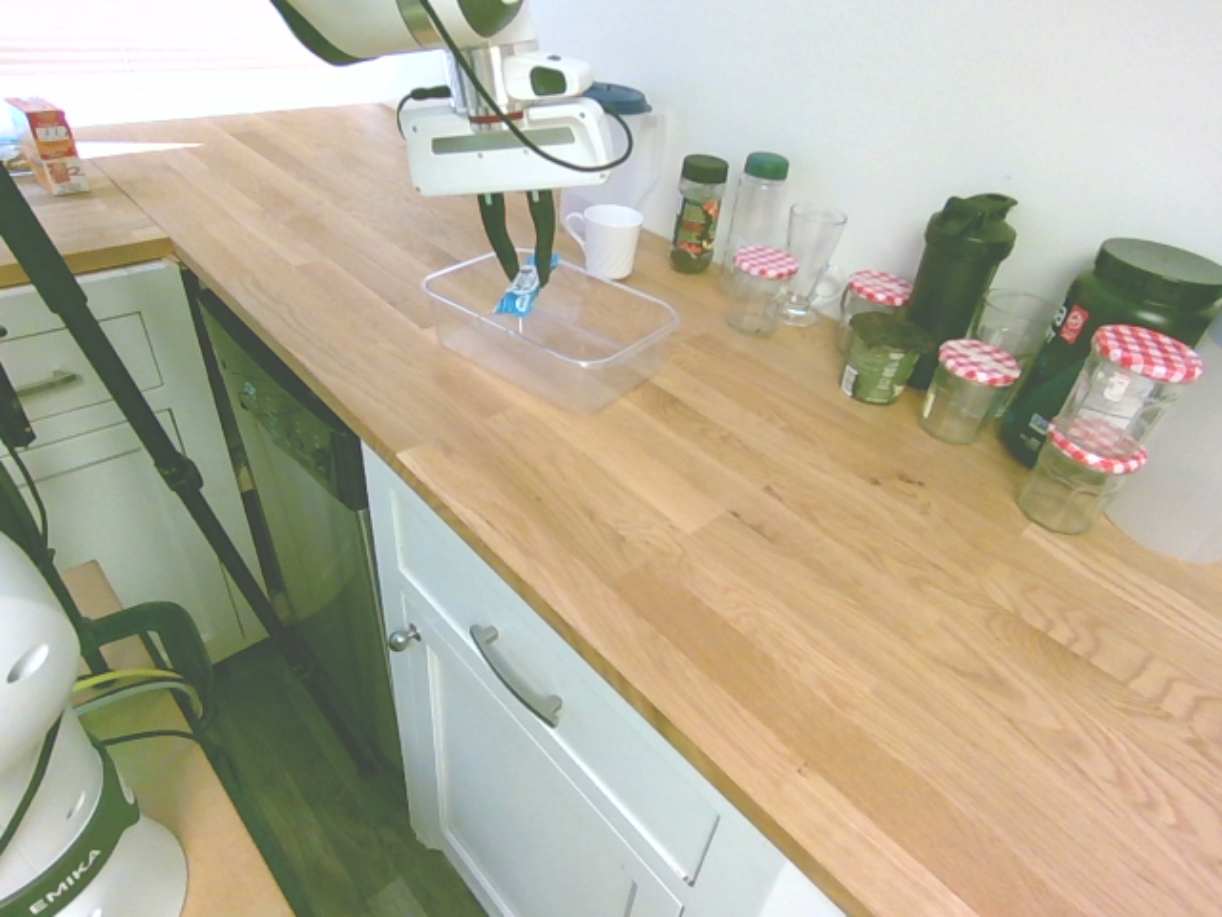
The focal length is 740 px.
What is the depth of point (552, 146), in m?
0.69
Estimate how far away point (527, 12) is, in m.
0.65
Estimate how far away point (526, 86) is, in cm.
64.9
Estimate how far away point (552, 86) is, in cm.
64.7
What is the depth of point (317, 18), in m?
0.56
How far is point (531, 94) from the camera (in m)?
0.65
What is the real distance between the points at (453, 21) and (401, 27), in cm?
4.2
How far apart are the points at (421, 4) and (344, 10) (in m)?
0.06
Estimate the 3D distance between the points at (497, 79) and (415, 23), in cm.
10.1
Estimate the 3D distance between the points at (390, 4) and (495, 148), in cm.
16.7
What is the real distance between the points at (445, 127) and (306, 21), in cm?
15.6
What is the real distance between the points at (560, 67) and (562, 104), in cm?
2.8
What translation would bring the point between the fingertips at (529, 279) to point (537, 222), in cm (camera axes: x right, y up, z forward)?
1.3, 4.6, -4.6
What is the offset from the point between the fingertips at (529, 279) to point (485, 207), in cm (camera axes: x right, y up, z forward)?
-3.9, 6.2, -4.4
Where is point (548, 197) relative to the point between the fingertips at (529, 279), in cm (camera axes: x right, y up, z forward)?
2.5, 6.5, -6.1
